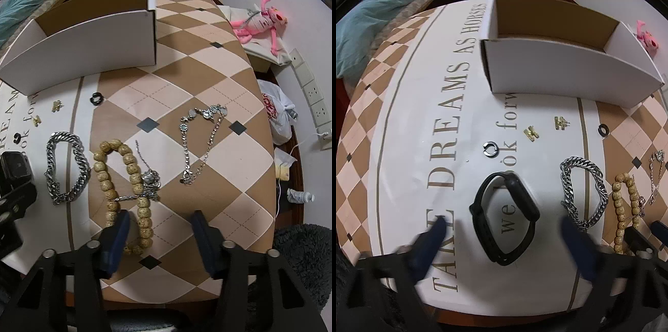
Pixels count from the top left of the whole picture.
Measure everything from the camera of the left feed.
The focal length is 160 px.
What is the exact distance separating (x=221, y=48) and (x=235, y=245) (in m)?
0.207

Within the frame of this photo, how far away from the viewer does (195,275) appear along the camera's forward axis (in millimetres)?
116

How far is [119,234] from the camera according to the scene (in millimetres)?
85

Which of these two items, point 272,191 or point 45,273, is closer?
point 45,273

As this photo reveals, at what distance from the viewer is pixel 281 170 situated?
0.491m

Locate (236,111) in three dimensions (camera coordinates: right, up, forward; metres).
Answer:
(0.069, 0.053, 0.137)

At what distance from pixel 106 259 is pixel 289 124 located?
0.709m

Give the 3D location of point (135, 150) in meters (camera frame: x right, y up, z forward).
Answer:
(-0.025, 0.013, 0.129)

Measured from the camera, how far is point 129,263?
4.59 inches

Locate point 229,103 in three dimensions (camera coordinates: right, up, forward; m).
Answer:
(0.063, 0.062, 0.138)

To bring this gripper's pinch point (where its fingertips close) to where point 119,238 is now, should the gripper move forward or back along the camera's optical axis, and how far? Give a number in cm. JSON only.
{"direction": "back", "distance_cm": 4.5}

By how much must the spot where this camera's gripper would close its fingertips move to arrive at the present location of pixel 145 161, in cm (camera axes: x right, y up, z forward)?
(-1.4, 4.6, 0.1)

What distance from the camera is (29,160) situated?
0.125m

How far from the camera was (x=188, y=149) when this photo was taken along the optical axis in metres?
0.130

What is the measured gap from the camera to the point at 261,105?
0.139 meters

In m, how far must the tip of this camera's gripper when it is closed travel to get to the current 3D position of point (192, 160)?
0.054

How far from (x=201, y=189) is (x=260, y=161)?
66 mm

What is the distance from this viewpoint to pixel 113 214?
118 millimetres

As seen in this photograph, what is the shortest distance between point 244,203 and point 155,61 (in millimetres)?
162

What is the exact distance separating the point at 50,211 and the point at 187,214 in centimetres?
13.1

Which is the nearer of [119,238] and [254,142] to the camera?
[119,238]

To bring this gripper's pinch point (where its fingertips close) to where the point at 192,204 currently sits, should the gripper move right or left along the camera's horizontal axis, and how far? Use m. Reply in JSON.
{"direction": "right", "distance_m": 0.025}

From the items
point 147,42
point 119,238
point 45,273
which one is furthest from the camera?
point 147,42

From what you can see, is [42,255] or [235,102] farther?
[235,102]

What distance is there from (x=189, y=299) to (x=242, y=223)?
9.1cm

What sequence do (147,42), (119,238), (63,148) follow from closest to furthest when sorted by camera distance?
(119,238) → (147,42) → (63,148)

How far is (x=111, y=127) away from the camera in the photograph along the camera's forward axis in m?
0.131
